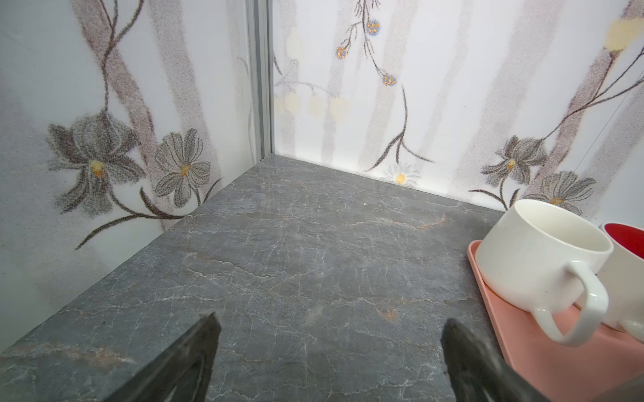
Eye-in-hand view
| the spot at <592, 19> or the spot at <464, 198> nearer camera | The spot at <592, 19> |
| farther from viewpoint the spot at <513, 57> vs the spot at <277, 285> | The spot at <513, 57> |
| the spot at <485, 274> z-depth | 26 cm |
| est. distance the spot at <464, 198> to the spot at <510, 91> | 19 cm |
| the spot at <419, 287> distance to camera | 26 cm |
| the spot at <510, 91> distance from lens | 38 cm |
